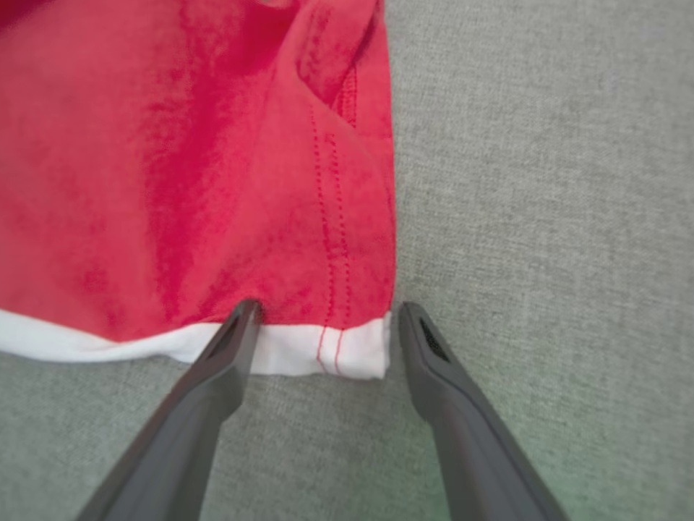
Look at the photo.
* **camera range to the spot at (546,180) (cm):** 10.0
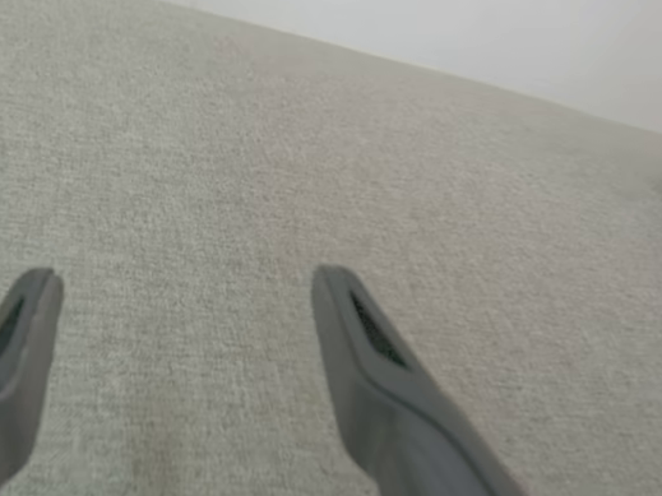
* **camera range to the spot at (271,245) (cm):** 20.2
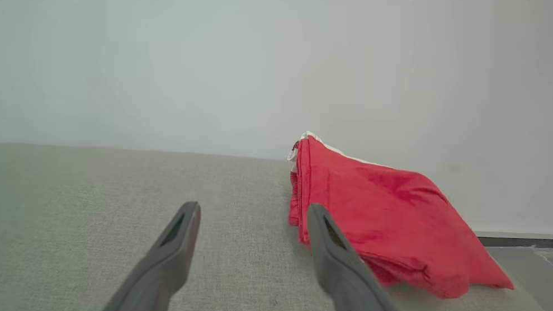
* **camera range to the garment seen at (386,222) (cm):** 26.7
